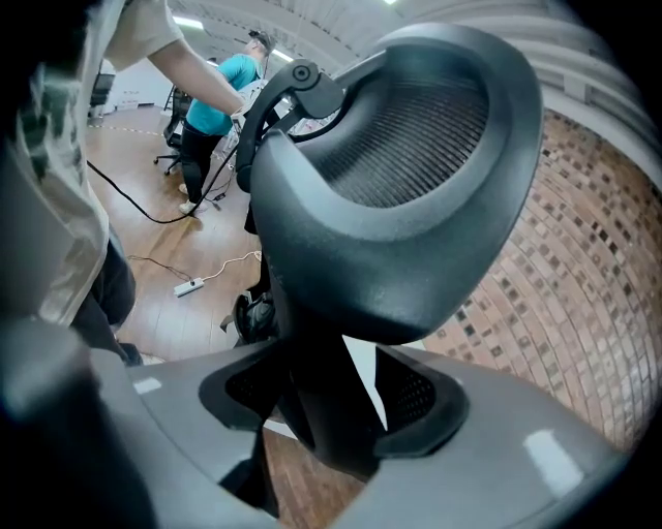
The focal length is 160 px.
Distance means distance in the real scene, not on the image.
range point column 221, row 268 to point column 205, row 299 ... 30.9 cm
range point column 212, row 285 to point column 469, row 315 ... 153.5 cm
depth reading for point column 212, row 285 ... 96.0 cm
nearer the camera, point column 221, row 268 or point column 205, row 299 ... Point column 205, row 299
